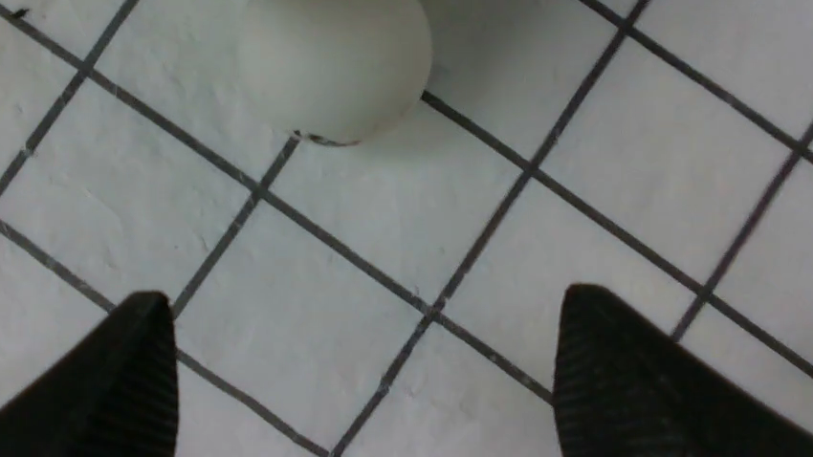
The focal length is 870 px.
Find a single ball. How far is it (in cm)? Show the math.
Location: (337, 45)
Edge pixels: (240, 32), (431, 64)
Apparent size = √((431 - 240)² + (64 - 32)²) = 194 px
Real size ≈ 4.0 cm
Depth = focal length × real size / apparent size = 870 × 4.0 / 194 = 17.9 cm
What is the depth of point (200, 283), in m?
0.194
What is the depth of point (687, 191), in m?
0.200
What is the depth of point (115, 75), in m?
0.195
